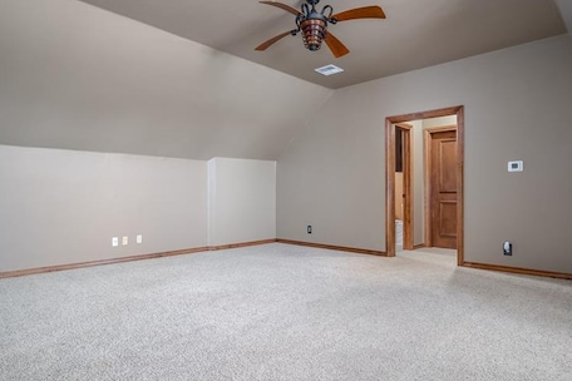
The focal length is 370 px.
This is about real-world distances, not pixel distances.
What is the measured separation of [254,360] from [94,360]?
926 millimetres

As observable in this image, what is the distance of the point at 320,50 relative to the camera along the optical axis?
4505 mm

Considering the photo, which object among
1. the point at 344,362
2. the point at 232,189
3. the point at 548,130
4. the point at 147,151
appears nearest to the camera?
the point at 344,362

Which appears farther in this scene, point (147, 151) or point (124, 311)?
point (147, 151)

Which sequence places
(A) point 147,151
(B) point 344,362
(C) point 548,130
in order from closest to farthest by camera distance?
(B) point 344,362 < (C) point 548,130 < (A) point 147,151

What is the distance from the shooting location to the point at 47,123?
13.9 ft

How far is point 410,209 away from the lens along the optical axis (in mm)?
6571

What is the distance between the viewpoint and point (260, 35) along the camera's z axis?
4082mm

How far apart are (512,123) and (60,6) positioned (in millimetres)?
5006

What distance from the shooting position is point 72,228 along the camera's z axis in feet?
15.4

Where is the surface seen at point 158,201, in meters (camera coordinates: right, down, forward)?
(-1.93, 0.16, 5.57)

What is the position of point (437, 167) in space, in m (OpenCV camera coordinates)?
(2.72, -0.42, 6.82)

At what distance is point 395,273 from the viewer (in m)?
4.49

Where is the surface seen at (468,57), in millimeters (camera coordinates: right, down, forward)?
(2343, -1723, 4853)

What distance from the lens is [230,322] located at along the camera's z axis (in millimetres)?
2780

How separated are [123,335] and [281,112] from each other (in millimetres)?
4391

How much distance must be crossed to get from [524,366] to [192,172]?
498 centimetres

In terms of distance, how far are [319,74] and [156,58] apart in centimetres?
236

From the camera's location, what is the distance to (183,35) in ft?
13.3

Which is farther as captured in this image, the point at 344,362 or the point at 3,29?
the point at 3,29

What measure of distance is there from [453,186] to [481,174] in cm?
191

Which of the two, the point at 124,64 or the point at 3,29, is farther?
the point at 124,64

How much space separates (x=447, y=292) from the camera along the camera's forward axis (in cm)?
367
